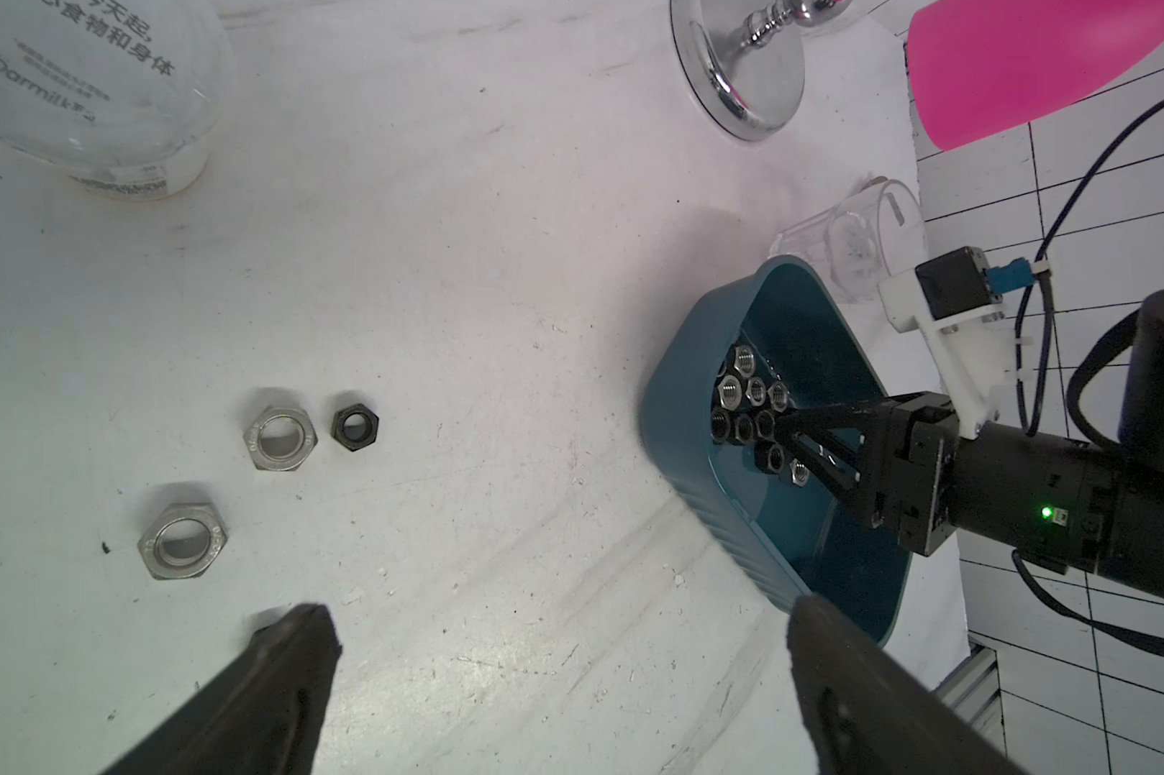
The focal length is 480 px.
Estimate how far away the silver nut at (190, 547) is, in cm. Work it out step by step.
True size ≈ 2.5 cm
Opposite edges: (158, 517), (209, 565)
Size in the image = sqrt((209 - 158)^2 + (565 - 517)^2) = 70 px
Distance from the camera = focal length * true size / size in the image = 480 * 2.5 / 70 = 17.1 cm
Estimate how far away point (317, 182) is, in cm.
22.0
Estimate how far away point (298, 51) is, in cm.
22.0
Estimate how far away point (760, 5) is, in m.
0.397
